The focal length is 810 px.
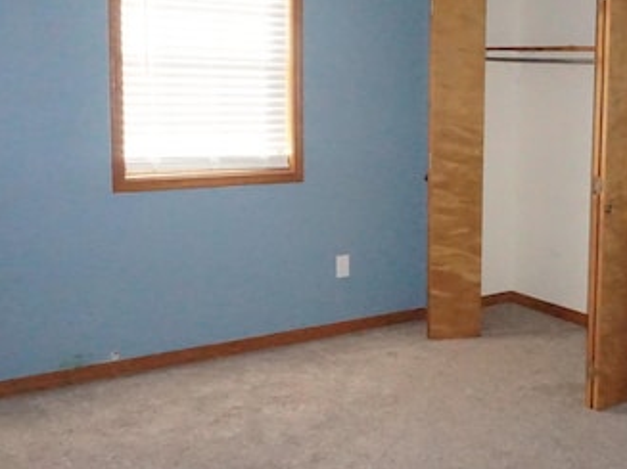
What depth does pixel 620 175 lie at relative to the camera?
11.1ft

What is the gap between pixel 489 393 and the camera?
377cm

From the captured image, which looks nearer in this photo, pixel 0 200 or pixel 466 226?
pixel 0 200

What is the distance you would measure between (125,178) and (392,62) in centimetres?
168

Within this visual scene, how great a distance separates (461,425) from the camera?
343 cm

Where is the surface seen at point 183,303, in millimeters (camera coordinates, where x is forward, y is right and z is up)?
(4325, -654, -347)

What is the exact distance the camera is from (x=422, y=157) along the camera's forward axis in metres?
4.95

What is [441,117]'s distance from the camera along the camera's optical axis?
4418mm

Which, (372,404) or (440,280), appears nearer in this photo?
(372,404)

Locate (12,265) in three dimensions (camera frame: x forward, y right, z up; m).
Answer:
(3.90, -1.34, -0.13)

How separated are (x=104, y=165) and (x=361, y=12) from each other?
167 centimetres

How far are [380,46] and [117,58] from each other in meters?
1.51

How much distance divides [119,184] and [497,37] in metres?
2.49

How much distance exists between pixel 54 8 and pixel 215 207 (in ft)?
4.01

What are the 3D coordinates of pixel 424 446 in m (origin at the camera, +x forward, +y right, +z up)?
(3.25, 0.45, -0.84)

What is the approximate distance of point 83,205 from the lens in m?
4.01

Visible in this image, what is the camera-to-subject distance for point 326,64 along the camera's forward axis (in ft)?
14.9

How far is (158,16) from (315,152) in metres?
1.10

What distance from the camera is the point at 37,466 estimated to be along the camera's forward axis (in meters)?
3.24

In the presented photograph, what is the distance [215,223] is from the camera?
4.34 metres
